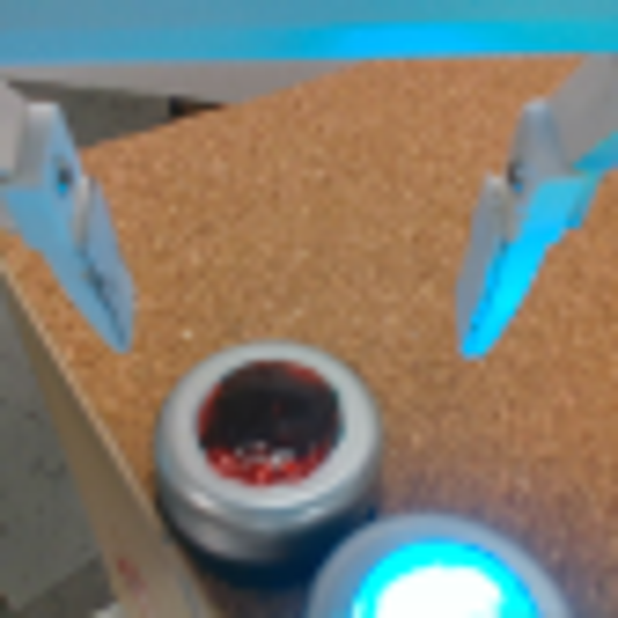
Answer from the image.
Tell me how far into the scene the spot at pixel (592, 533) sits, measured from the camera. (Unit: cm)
It's about 24.6 cm away.

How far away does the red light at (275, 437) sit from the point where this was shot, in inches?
8.8 in, roughly.

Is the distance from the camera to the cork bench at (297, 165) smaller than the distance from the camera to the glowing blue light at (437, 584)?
Nope

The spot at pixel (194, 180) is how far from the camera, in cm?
It's roughly 36.9 cm from the lens.

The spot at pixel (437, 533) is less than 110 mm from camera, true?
Nope

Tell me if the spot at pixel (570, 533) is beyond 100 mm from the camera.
Yep

